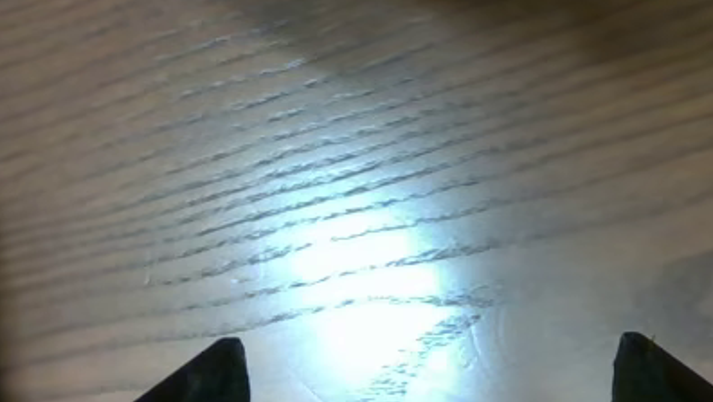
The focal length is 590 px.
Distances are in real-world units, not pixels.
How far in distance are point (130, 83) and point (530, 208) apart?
109 millimetres

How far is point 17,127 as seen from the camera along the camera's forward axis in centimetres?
16.1

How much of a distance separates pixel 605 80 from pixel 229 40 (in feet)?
0.31

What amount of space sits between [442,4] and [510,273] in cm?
7.7

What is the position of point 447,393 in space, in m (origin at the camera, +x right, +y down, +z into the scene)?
(0.029, 0.060, 0.182)

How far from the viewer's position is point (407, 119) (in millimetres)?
150

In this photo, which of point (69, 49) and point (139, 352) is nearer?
point (69, 49)

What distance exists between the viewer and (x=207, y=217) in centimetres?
16.6

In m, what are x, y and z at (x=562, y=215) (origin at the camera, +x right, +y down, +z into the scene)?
(0.057, 0.004, 0.156)

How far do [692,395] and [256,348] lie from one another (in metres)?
0.14

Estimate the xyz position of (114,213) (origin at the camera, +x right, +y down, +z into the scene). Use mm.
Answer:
(-65, 3, 168)

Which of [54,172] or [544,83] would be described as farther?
[54,172]

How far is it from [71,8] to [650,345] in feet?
0.48

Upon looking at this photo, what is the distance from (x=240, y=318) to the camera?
0.18 metres

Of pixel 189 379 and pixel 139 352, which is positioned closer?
pixel 189 379

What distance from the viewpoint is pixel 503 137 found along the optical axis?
149mm

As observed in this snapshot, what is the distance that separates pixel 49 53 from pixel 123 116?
0.02 meters

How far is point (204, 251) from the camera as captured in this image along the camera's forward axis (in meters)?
0.17

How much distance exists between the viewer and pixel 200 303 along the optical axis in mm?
177

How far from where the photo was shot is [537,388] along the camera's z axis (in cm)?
17.9

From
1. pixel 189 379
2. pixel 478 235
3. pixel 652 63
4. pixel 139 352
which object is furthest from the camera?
pixel 139 352

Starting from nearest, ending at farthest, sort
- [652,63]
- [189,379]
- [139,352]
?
1. [189,379]
2. [652,63]
3. [139,352]

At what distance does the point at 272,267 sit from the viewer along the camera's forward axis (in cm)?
17.0
